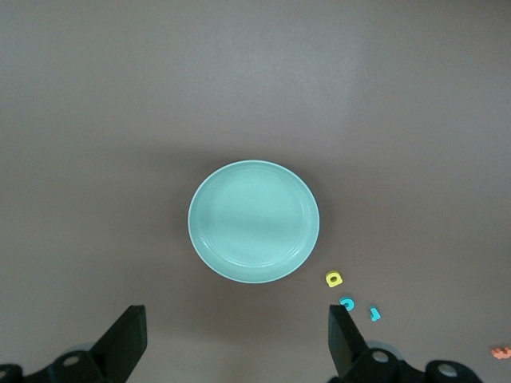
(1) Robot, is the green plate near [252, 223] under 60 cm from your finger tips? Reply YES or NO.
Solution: YES.
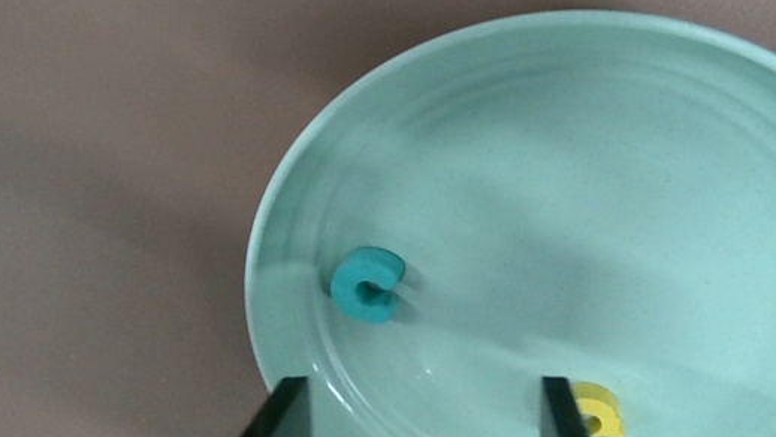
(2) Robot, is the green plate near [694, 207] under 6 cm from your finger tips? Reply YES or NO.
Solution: NO.
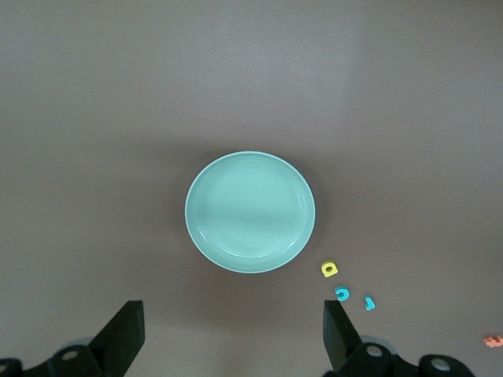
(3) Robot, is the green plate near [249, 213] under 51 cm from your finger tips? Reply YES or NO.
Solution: YES.
